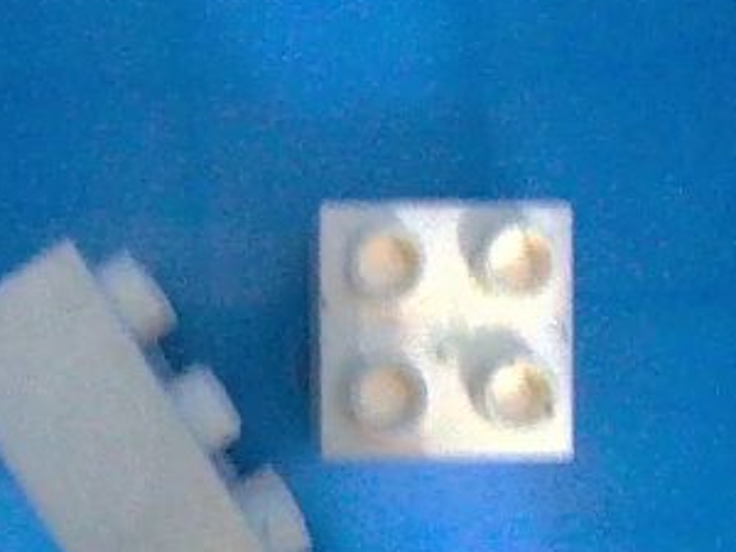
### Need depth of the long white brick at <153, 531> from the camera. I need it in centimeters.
10.4 cm from the camera.

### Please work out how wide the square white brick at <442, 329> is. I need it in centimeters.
Around 3.1 cm across.

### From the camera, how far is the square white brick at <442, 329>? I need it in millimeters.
Around 114 mm.

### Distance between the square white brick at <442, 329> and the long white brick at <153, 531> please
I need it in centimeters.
Somewhere around 4.2 cm.

